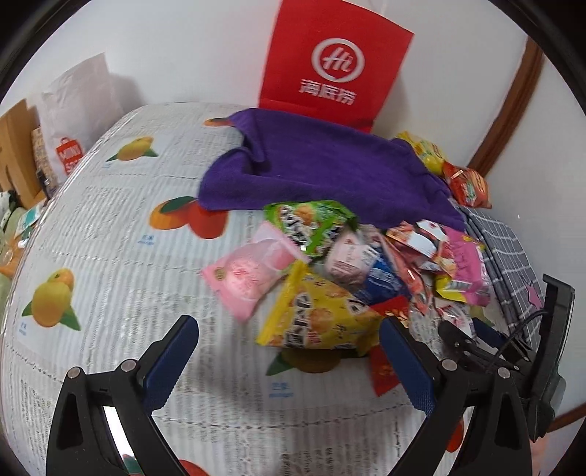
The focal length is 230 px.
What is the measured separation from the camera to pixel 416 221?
0.829 ft

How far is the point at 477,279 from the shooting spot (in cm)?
18.9

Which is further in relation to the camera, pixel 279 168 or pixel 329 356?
pixel 279 168

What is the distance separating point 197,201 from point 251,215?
0.06 metres

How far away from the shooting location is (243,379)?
0.14 m

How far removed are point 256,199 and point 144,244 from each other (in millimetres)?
116

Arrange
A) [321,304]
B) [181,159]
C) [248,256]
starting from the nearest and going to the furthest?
[321,304]
[248,256]
[181,159]

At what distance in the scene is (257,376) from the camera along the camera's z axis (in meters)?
0.14

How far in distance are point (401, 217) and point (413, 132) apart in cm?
41.5

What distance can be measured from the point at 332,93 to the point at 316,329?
0.37 m

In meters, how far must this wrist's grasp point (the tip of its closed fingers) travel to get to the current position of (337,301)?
0.03

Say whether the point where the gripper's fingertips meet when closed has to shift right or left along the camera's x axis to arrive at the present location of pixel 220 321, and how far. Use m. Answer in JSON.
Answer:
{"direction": "left", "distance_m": 0.051}

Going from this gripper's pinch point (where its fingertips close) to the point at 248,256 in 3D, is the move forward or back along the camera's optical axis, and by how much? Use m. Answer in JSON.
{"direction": "forward", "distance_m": 0.048}

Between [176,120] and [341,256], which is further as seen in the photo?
[176,120]

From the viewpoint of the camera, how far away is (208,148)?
0.913ft

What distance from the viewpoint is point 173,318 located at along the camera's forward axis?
14.8 centimetres

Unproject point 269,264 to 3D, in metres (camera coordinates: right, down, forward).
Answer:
(-0.015, 0.007, 0.174)

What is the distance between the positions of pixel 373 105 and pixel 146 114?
17.45 inches

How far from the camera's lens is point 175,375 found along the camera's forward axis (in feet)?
0.26

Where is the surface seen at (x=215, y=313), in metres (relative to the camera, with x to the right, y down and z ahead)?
(-0.055, 0.045, 0.160)

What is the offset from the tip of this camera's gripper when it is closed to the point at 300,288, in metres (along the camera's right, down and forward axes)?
(0.008, -0.013, 0.015)

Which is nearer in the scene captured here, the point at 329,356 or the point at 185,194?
the point at 329,356

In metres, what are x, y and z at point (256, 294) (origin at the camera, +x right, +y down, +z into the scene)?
(-0.024, 0.029, 0.164)

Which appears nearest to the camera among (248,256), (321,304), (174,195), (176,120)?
(321,304)

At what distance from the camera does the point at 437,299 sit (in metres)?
0.21

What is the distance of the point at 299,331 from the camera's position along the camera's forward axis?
0.14 m

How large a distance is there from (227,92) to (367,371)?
21.19 inches
